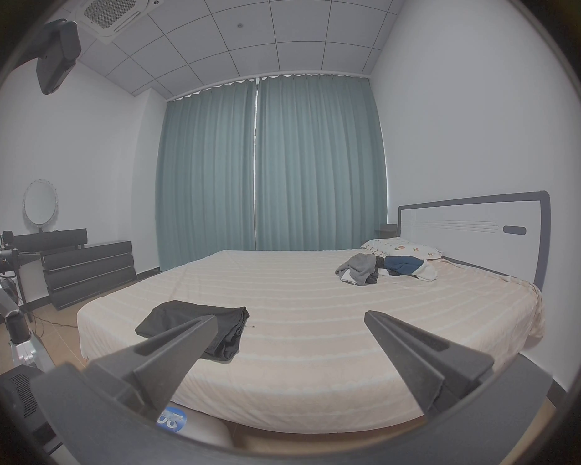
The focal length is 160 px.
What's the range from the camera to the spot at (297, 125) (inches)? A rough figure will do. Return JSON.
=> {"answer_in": 73}
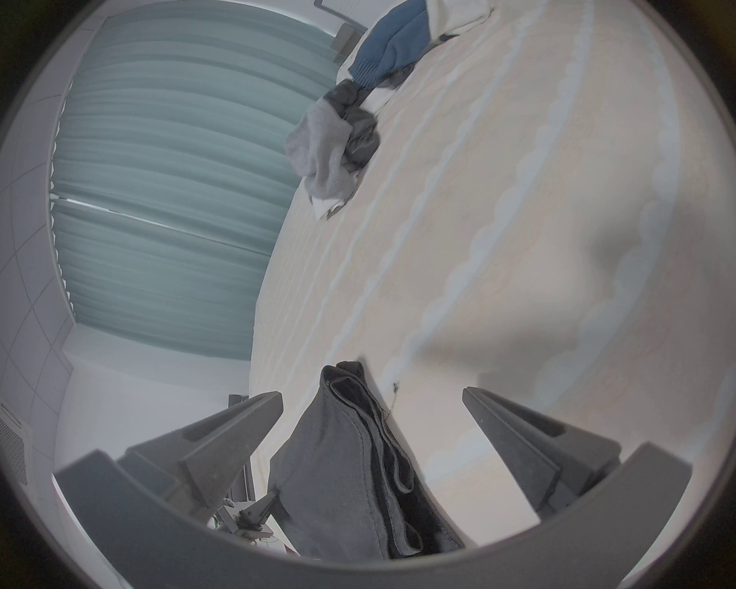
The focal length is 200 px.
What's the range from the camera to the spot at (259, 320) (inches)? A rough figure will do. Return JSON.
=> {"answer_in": 40}
